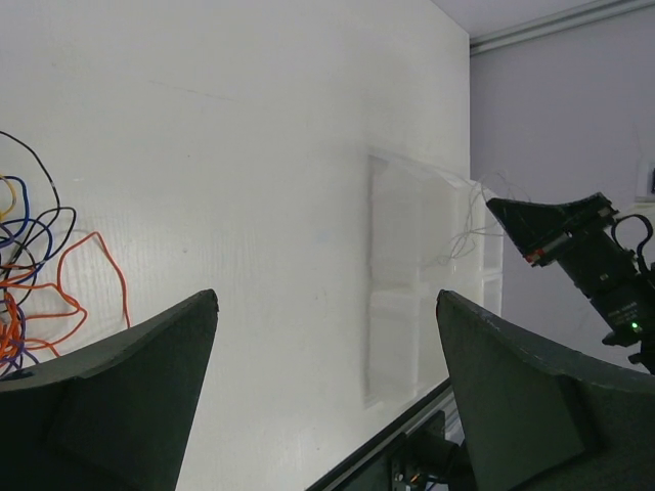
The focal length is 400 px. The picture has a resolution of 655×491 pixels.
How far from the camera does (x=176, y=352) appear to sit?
4.30 inches

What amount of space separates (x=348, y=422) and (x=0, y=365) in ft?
1.342

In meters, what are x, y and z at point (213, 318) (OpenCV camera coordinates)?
(-0.042, 0.024, 0.143)

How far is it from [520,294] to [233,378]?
2.265 ft

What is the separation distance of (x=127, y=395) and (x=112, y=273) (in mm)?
250

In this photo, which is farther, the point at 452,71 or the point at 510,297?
the point at 510,297

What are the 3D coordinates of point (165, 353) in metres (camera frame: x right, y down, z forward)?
(-0.042, 0.026, 0.102)

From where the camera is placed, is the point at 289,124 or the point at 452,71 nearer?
the point at 289,124

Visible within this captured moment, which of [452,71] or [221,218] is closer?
[221,218]

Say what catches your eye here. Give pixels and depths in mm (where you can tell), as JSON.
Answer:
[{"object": "tray", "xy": [394, 307], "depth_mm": 541}, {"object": "pale wire", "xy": [470, 228]}, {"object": "cables", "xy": [31, 276]}]

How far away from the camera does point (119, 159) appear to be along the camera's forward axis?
302 millimetres

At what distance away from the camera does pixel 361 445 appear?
57.1 centimetres

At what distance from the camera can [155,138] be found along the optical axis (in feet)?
1.061

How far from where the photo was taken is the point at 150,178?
32.2 cm

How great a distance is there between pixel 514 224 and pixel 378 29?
0.335m

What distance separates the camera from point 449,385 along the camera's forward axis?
31.95 inches

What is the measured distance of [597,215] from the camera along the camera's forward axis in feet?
1.356

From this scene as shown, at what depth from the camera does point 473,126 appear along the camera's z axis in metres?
0.891
